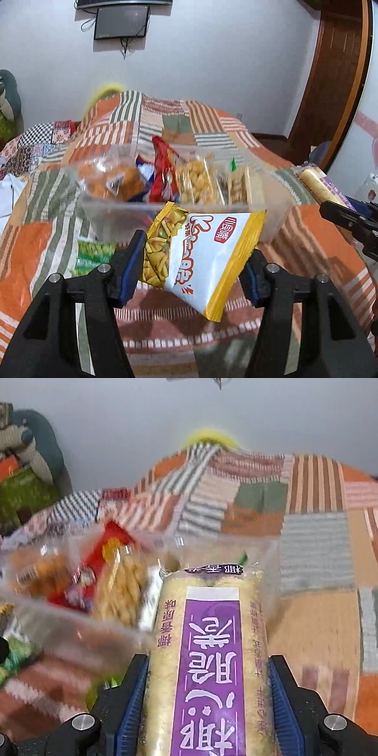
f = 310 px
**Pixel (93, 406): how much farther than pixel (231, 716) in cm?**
142 cm

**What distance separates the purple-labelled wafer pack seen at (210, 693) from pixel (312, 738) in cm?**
4 cm

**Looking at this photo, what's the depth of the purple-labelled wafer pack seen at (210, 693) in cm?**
9 cm

